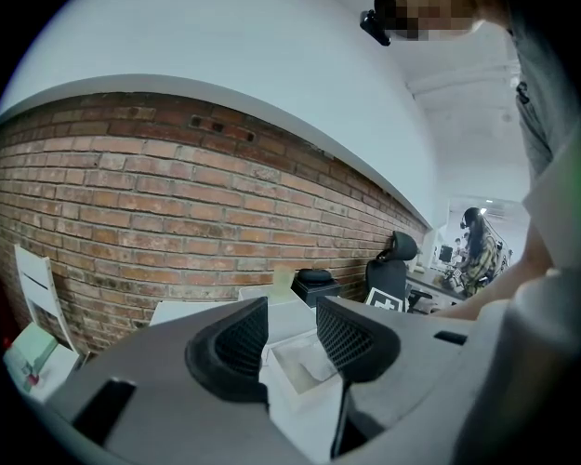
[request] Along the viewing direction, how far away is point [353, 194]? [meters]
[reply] It's roughly 0.738m from the lens.
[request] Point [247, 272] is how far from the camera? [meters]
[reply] Its depth is about 0.517m.
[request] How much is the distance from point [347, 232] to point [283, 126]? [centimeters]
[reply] Just about 61.1cm.
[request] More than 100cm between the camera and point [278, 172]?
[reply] No
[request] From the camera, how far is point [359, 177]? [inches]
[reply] The camera is 29.0in from point [359, 177].
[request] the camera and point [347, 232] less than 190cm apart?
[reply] Yes
